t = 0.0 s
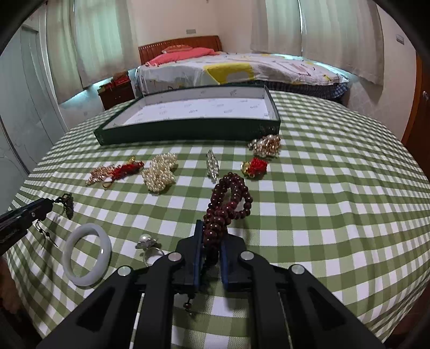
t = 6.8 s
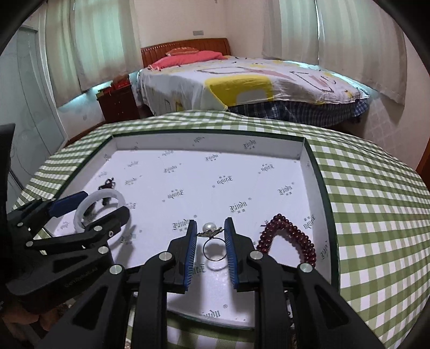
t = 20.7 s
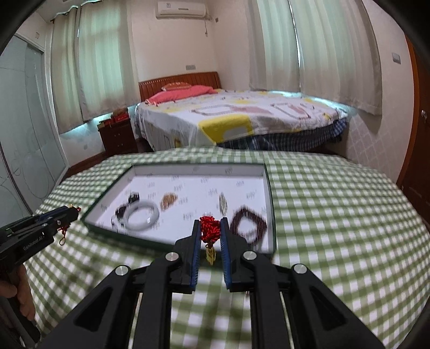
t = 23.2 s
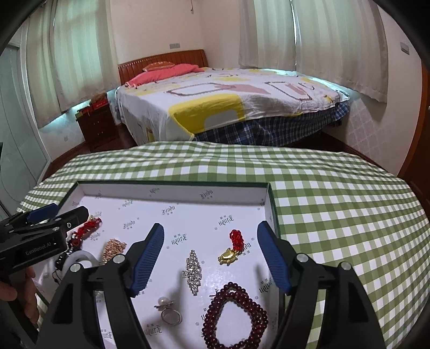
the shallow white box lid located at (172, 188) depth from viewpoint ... 21.0 cm
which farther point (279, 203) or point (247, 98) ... Point (247, 98)
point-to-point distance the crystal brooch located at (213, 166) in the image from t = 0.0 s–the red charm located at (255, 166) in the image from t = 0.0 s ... 4.7 cm
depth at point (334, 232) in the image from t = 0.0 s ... 11.0 cm
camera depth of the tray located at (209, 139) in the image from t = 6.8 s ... 22.8 cm
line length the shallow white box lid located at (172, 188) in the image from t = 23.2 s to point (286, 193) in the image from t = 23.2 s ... 15.6 cm
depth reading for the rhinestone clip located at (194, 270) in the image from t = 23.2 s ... 14.8 cm
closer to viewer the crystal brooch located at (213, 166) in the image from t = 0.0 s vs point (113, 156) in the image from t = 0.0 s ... The crystal brooch located at (213, 166) in the image from t = 0.0 s
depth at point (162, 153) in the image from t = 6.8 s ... 25.0 cm
